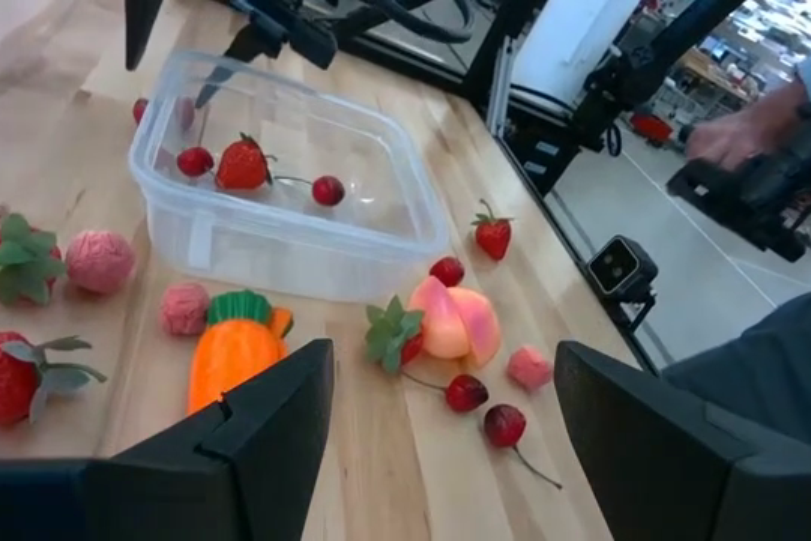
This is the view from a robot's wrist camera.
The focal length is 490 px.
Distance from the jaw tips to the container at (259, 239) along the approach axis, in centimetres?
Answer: Approx. 13.5 cm.
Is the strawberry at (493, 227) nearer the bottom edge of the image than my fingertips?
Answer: No.
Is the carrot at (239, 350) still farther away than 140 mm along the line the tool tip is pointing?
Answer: No.
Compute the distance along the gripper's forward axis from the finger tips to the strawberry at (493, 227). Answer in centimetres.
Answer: Approx. 31.6 cm.
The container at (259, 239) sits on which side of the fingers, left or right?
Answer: Left.
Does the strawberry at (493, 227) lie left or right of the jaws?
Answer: Right.
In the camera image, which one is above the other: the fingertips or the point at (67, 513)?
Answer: The fingertips.
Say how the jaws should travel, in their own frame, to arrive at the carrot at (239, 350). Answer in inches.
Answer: 3.1 in left; 1.7 in down; 3.3 in forward.
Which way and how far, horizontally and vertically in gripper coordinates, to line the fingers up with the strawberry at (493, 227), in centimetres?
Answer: 6.8 cm right; 5.1 cm down.
